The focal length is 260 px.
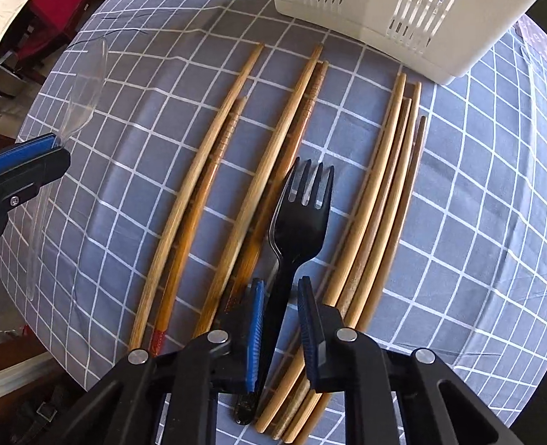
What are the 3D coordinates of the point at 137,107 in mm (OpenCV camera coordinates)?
(-94, -79, 147)

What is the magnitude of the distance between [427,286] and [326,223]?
0.228 ft

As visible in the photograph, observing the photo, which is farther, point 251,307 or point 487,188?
point 487,188

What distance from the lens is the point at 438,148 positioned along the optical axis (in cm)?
12.4

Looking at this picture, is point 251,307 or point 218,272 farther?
point 218,272

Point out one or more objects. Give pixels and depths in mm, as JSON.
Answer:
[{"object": "black fork", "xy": [300, 217], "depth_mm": 123}]

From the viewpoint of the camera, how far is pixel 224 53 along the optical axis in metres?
0.141

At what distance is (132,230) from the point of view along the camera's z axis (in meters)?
0.143

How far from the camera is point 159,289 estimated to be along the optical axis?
139 millimetres

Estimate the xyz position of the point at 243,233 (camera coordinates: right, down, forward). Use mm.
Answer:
(-15, 6, 132)

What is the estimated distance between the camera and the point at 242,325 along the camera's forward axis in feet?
0.282

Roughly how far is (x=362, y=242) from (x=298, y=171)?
0.049 m

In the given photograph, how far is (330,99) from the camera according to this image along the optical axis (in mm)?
132

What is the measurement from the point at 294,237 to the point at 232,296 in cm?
4.6

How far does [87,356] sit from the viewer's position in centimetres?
14.5

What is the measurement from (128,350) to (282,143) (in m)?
0.167

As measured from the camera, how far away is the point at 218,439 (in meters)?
0.132
